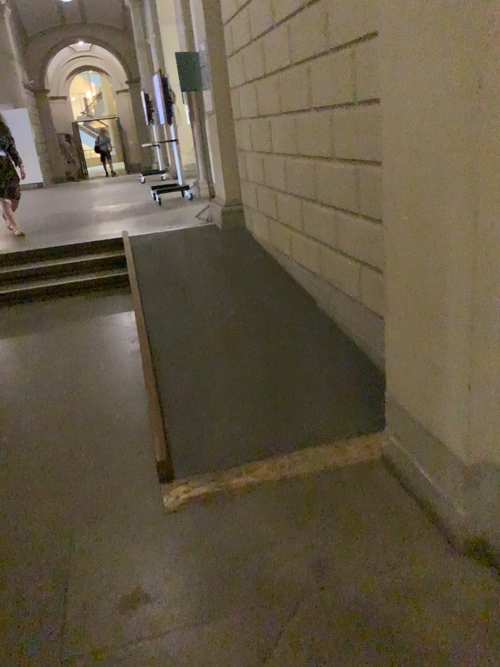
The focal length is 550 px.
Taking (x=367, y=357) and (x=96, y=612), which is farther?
(x=367, y=357)

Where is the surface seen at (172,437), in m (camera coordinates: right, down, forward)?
(-0.37, 0.54, 2.65)

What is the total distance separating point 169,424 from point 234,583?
3.44 ft

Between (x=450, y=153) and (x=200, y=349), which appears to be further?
(x=200, y=349)

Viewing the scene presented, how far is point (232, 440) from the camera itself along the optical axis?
2607mm

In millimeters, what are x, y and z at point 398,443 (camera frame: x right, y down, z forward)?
(598, 466, 2207)

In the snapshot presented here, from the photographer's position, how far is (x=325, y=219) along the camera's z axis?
350 centimetres

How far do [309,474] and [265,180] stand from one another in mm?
3010

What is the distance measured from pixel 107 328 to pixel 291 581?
9.89 feet

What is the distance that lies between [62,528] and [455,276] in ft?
5.69

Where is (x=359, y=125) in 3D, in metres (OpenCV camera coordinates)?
(0.55, -0.99, 2.73)

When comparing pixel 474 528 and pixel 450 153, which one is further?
pixel 474 528

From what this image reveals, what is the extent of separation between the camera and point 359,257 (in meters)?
3.11

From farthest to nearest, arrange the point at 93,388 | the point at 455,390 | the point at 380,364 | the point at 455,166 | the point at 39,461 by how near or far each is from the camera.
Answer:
1. the point at 93,388
2. the point at 380,364
3. the point at 39,461
4. the point at 455,390
5. the point at 455,166

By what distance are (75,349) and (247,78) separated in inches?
107

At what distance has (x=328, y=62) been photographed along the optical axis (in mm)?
2959

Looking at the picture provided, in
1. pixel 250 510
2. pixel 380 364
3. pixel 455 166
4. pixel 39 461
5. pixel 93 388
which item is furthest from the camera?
pixel 93 388

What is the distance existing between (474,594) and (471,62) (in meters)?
1.52

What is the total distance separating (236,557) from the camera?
194 centimetres

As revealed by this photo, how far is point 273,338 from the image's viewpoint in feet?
11.5

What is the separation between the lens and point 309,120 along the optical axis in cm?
341

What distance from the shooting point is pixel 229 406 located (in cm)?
287

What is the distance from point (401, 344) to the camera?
2037mm
